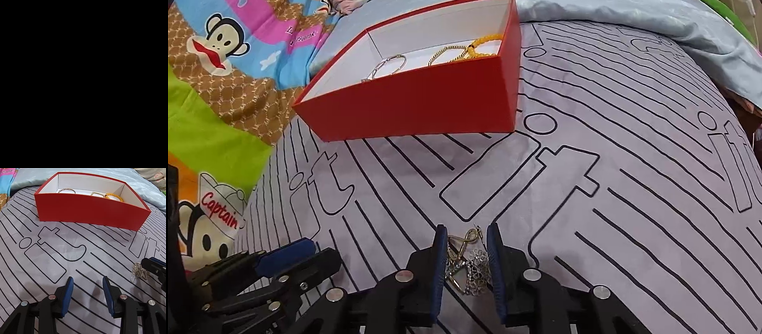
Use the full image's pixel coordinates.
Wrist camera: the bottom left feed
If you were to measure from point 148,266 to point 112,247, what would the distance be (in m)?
0.073

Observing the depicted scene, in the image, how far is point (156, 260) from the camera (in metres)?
0.137

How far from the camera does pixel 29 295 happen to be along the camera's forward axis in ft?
0.367

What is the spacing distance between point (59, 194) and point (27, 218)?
10.3 cm

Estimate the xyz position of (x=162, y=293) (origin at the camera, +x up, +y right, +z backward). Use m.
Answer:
(-0.086, 0.163, -0.132)

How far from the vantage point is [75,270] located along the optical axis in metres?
0.142

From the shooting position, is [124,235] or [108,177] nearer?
[124,235]

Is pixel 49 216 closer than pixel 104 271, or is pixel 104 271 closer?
pixel 104 271

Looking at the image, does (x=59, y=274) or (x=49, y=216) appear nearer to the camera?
(x=59, y=274)

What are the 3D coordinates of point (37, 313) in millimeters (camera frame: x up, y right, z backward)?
(-53, -40, -63)

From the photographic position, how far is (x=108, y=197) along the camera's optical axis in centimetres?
26.4

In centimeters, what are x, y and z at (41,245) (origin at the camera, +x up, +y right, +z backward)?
(0.9, -7.1, -15.4)

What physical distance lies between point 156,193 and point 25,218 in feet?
2.482

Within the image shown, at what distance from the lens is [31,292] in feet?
0.377

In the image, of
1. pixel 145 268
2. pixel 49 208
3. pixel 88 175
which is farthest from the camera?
pixel 88 175

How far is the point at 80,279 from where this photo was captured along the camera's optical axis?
136 millimetres

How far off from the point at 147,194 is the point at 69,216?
43.3 cm

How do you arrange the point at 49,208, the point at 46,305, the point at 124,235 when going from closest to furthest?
1. the point at 46,305
2. the point at 49,208
3. the point at 124,235

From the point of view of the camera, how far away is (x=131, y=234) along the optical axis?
195 mm

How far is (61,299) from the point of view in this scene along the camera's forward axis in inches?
3.03

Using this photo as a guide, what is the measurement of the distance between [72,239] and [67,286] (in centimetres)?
9.2

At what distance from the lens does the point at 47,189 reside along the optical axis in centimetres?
18.3

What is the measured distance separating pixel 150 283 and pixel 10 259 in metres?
0.259
